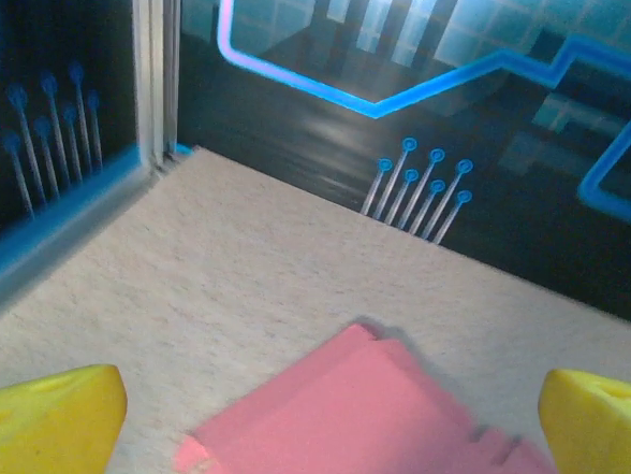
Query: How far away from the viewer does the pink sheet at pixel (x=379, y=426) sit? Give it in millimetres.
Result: Looks like 375mm.
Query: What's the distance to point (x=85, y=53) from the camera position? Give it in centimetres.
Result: Close to 44.4cm.
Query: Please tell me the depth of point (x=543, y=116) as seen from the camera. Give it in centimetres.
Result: It's about 45.4cm away.
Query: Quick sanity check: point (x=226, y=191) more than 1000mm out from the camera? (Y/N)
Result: N
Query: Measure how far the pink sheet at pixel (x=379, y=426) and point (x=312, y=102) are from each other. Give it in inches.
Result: Around 14.9in.
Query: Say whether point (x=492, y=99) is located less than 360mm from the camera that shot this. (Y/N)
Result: N
